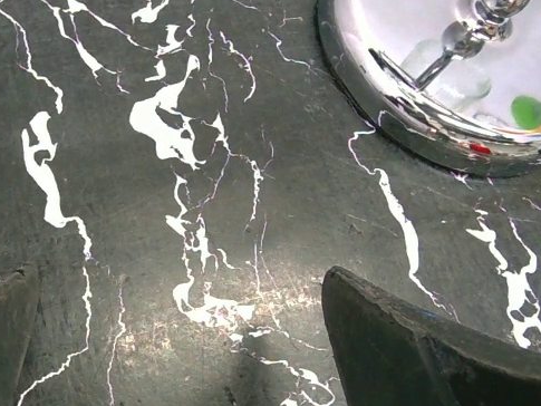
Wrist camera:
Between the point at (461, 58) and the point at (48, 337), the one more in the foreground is the point at (48, 337).
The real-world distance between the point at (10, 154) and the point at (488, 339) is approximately 172 mm.
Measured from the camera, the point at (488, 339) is 96 mm away.
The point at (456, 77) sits 239 mm from the camera.
